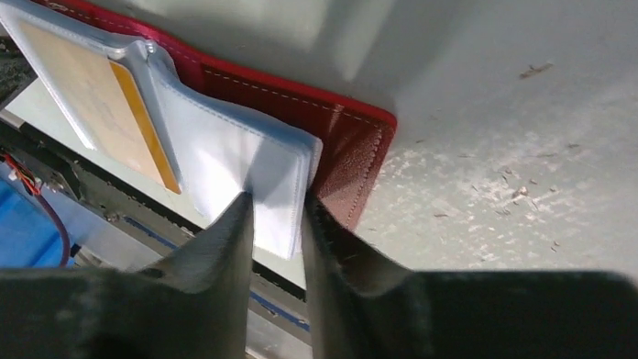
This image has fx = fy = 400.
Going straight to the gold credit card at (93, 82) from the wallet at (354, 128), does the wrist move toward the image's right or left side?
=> left
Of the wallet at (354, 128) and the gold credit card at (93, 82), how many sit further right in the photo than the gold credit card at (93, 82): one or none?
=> one
